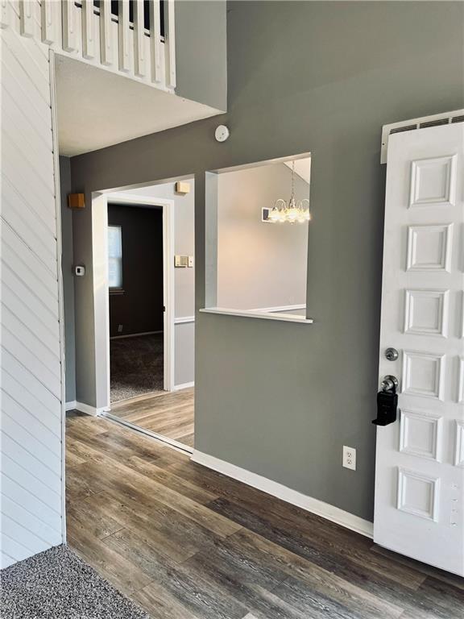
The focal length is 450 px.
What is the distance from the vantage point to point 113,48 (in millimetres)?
2359

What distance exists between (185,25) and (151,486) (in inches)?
113

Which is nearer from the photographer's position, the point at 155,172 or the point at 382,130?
the point at 382,130

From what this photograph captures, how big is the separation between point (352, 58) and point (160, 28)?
46.0 inches

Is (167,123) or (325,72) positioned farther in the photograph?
(167,123)

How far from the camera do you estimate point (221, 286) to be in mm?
5027

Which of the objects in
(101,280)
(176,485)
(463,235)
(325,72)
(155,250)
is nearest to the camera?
(463,235)

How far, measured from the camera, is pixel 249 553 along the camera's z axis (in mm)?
2307

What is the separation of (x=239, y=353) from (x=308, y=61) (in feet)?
5.92

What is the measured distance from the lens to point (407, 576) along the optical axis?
2.13 m

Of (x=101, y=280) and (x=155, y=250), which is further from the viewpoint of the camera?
(x=155, y=250)

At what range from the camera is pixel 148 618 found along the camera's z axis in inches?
73.3

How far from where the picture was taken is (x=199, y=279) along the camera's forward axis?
10.7 ft

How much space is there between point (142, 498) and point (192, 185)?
3396 millimetres

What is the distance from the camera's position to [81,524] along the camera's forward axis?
2.55 metres

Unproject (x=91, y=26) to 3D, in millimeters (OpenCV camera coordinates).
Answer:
(-699, -1407, 2252)

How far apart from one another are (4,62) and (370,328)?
213cm

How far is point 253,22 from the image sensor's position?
281 cm

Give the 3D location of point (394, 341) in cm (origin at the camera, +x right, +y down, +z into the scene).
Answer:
(79, 15, 220)

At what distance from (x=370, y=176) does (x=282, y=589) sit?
6.65 feet

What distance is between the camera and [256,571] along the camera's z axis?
2170 millimetres

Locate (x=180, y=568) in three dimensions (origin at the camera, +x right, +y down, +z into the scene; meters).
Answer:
(-0.25, 1.25, 2.19)

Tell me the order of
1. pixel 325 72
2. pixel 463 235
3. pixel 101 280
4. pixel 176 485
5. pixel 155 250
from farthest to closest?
pixel 155 250
pixel 101 280
pixel 176 485
pixel 325 72
pixel 463 235
